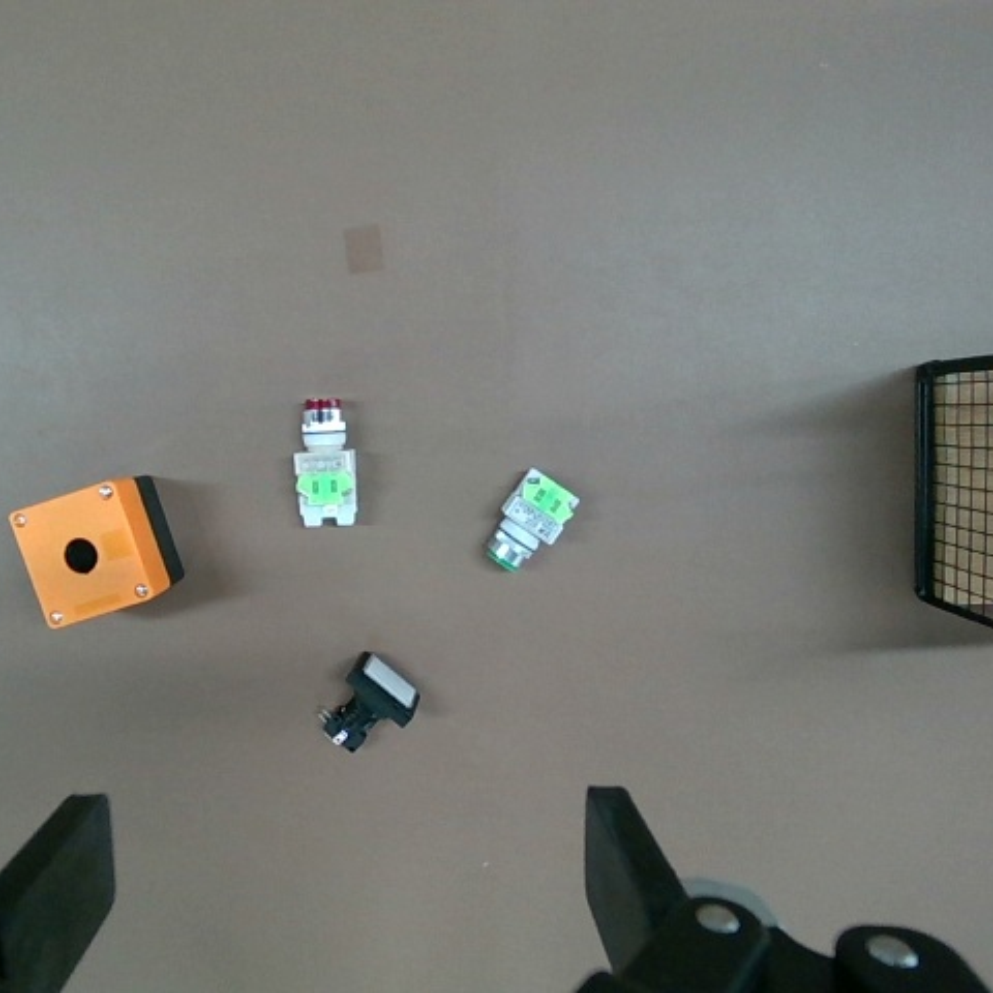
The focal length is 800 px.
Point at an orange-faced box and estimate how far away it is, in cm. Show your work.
Position in the image: (96, 547)
Edge pixels: (29, 573), (168, 527)
Size in pixels = sqrt((168 - 29)^2 + (573 - 527)^2) = 146 px
Physical size: about 8.9 cm
Distance from the camera = focal length * physical size / size in pixels = 800 * 8.9 / 146 = 48.8 cm
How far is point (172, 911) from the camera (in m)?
0.58
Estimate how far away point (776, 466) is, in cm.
52.7
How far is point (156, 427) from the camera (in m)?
0.54
